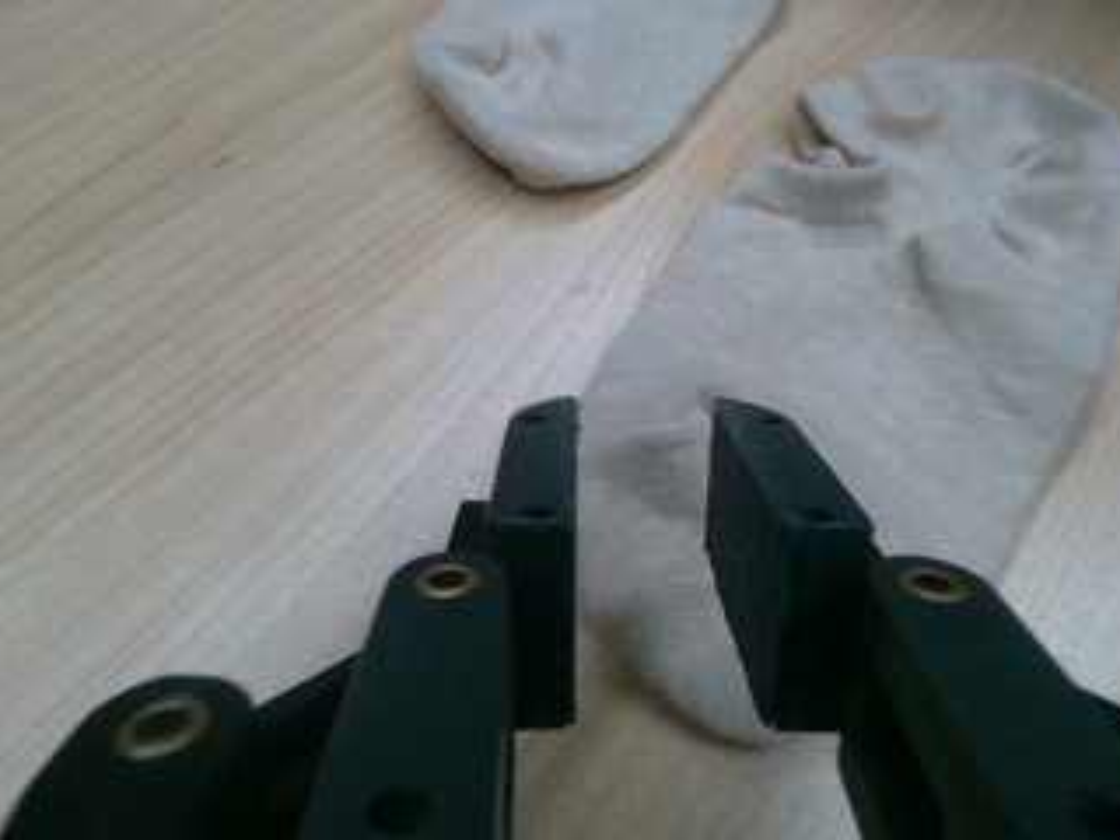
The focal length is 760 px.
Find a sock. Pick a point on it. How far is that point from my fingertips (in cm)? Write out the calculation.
Where the fingertips would meet: at (635, 471), depth ~ 11.4 cm
Sock: at (883, 299), depth ~ 16.3 cm
Ahead = object depth - fingertip depth = 16.3 - 11.4 = 4.9 cm
Right of the fingertips ~ 5.8 cm
Down from the fingertips ~ -3.4 cm
Distance = sqrt(ahead**2 + right**2 + down**2) = sqrt(4.9**2 + 5.8**2 + (-3.4)**2) = 8.3 cm
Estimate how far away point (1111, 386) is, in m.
0.157
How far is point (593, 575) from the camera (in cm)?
13.6
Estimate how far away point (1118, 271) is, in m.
0.166
